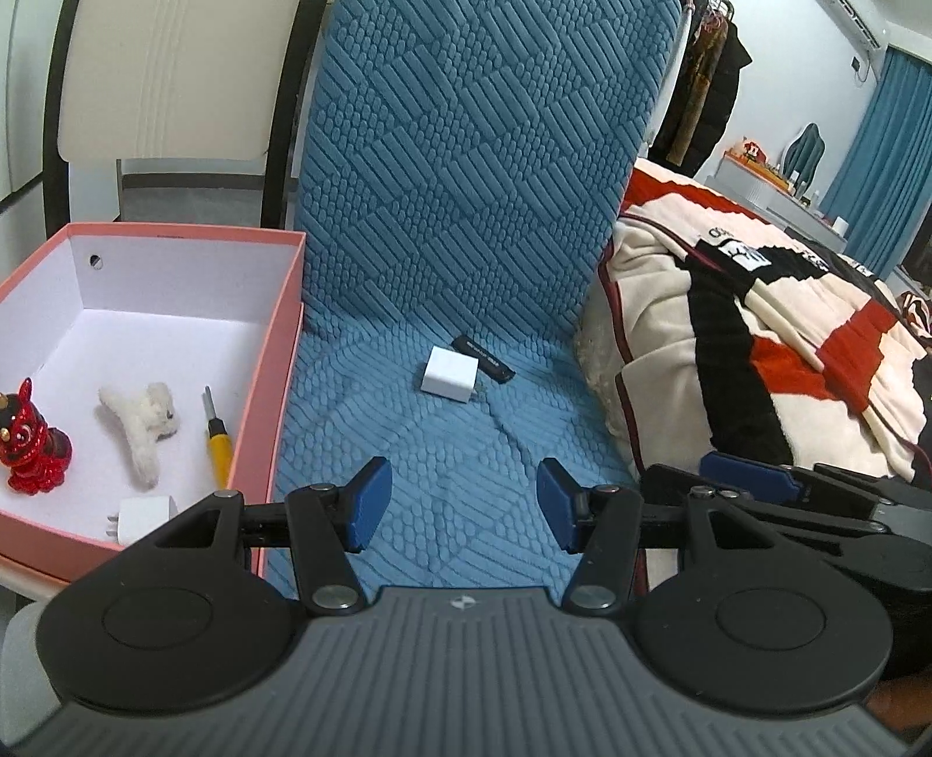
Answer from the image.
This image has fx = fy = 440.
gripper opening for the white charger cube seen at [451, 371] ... 5.2 centimeters
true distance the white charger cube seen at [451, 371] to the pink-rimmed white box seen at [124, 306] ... 40.6 centimeters
